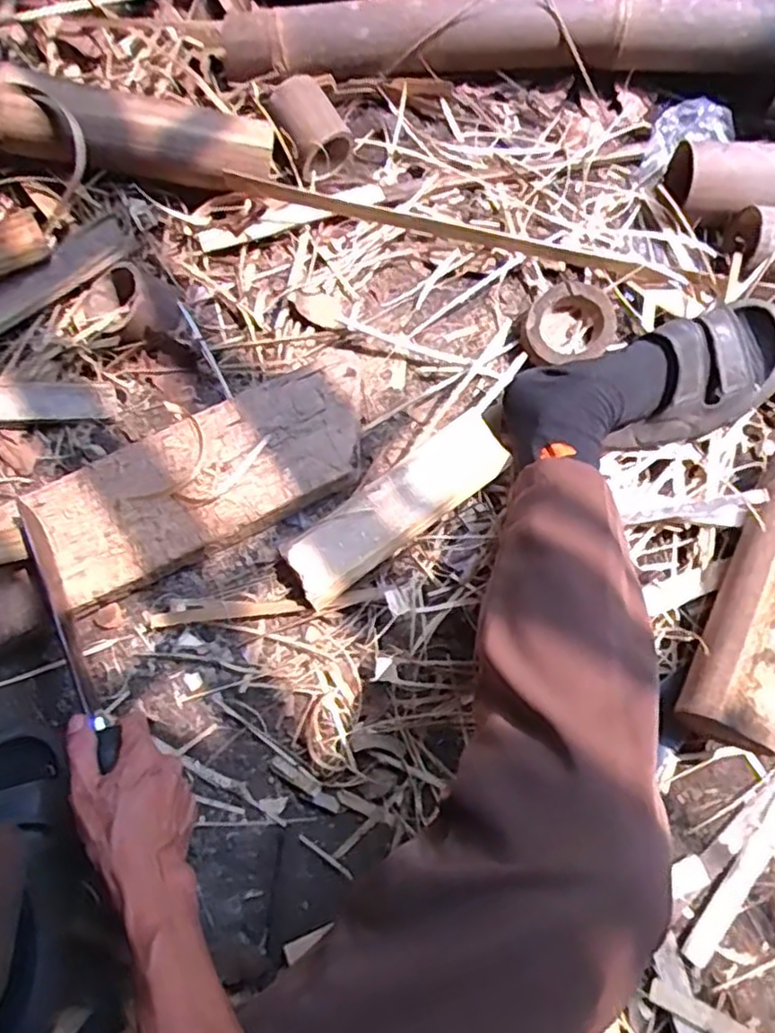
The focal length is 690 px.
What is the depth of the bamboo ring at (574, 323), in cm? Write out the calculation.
Endpoints: (519, 323), (617, 323)
True size: about 10.1 cm
Apparent size = 617 - 519 = 98 px
Distance = focal length * true size / apparent size = 690 * 10.1 / 98 = 71.1 cm
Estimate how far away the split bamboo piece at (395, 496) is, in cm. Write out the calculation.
Endpoints: (297, 580), (498, 430)
True size: about 24.0 cm
Apparent size = sqrt((498 - 297)^2 + (580 - 430)^2) = 251 px
Distance = focal length * true size / apparent size = 690 * 24.0 / 251 = 66.0 cm
